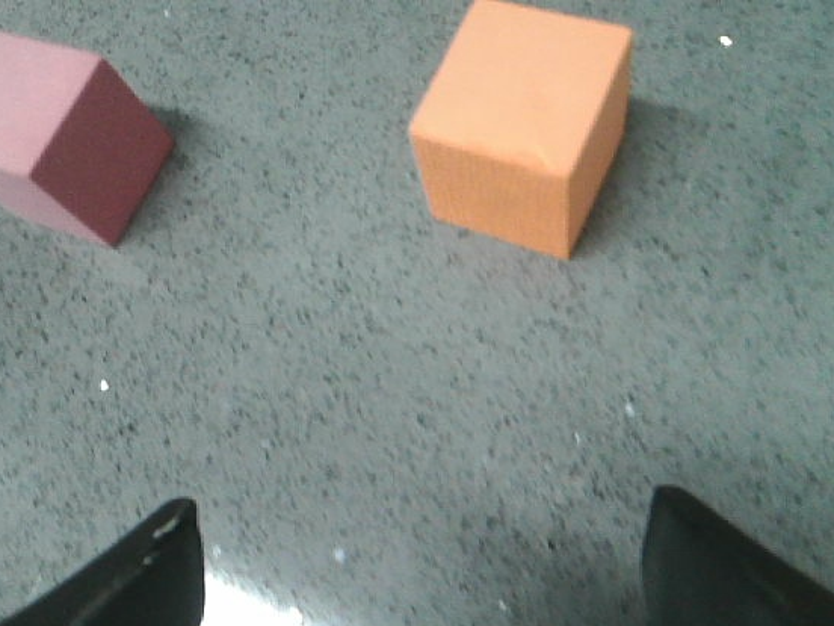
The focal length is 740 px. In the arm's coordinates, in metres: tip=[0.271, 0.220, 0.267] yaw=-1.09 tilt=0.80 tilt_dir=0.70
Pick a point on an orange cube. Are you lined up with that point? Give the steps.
Orange cube: at (518, 121)
Spot straight below the gripper: (536, 615)
Offset right in the image ≈ 0.012 m (measured in the arm's xy plane; from this camera angle, the point appears left of the landing spot)
Offset up in the image ≈ 0.151 m
Image right, in the arm's axes = (cos(yaw), sin(yaw)) = (cos(-1.09), sin(-1.09)) = (0.462, -0.887)
Image up, in the arm's axes = (-sin(yaw), cos(yaw)) = (0.887, 0.462)
Move = offset right × image right + offset up × image up = 0.012 × (0.462, -0.887) + 0.151 × (0.887, 0.462) = (0.139, 0.059) m
Target = tip + move = (0.271, 0.220) + (0.139, 0.059) = (0.410, 0.279) m
Length of the move = √(0.139² + 0.059²) = 0.151 m
Lined up (within 0.02 m)? 0.151 ≥ 0.02, so no
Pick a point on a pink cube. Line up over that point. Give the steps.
Pink cube: at (49, 132)
Spot straight below the gripper: (536, 615)
Offset right in the image ≈ -0.164 m
Offset up in the image ≈ 0.174 m
Image right, in the arm's axes = (cos(yaw), sin(yaw)) = (cos(-1.09), sin(-1.09)) = (0.462, -0.887)
Image up, in the arm's axes = (-sin(yaw), cos(yaw)) = (0.887, 0.462)
Move = offset right × image right + offset up × image up = -0.164 × (0.462, -0.887) + 0.174 × (0.887, 0.462) = (0.079, 0.226) m
Target = tip + move = (0.271, 0.220) + (0.079, 0.226) = (0.350, 0.446) m
Length of the move = √(0.079² + 0.226²) = 0.239 m
Already lined up (within 0.02 m)? 0.239 ≥ 0.02, so no
